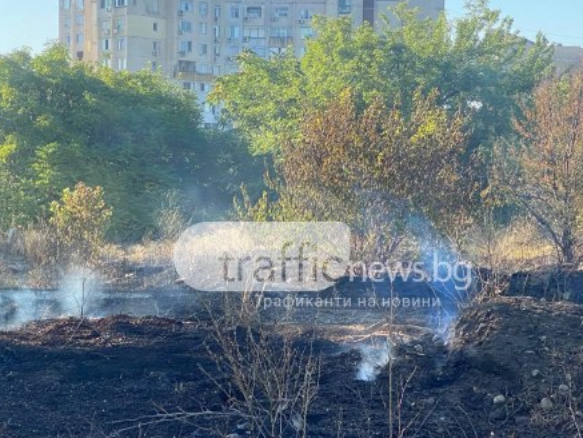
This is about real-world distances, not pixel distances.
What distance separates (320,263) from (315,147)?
179cm

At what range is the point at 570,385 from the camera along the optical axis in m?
8.17

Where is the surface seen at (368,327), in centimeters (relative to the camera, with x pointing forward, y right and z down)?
(1209, 97, 136)

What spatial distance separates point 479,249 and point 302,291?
325cm

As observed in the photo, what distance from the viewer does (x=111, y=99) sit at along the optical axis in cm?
3071

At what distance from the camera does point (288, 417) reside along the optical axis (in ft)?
25.1

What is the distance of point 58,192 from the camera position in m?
26.2

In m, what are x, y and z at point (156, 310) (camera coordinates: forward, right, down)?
(14.31, -1.99, 1.35)

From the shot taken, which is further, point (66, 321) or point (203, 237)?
point (203, 237)

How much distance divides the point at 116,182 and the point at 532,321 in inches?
803

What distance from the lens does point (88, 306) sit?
1484cm

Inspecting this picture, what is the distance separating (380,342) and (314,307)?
2.92m

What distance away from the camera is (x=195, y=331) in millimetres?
11047

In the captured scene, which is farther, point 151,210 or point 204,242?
point 151,210

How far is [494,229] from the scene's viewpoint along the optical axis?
55.8 ft

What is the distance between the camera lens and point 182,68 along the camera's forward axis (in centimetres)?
8033

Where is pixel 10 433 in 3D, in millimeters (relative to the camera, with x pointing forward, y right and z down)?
(7378, -2142, 1631)

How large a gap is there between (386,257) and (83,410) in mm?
6933

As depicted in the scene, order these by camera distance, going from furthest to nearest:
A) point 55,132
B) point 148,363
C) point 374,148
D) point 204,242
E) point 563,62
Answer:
point 563,62 > point 55,132 > point 204,242 > point 374,148 > point 148,363

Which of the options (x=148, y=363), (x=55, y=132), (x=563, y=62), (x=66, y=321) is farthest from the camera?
(x=563, y=62)

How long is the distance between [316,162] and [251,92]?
15.9 m

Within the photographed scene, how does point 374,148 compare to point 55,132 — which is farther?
point 55,132

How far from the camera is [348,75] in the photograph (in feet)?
83.6
